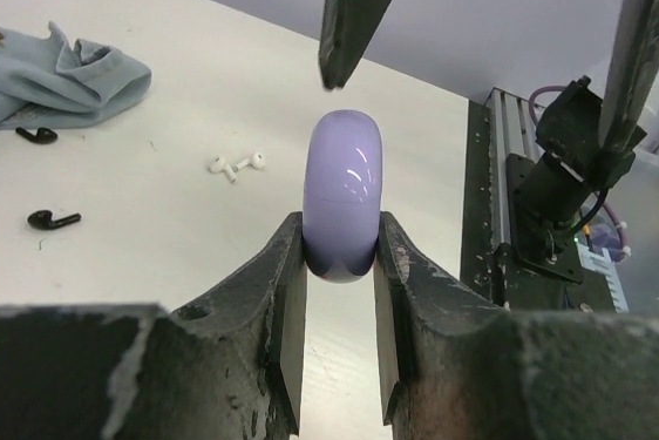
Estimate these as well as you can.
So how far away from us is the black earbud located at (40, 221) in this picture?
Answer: Estimated at 13in.
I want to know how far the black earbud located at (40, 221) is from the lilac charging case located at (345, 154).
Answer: I get 12in.
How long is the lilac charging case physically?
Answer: Probably 2in.
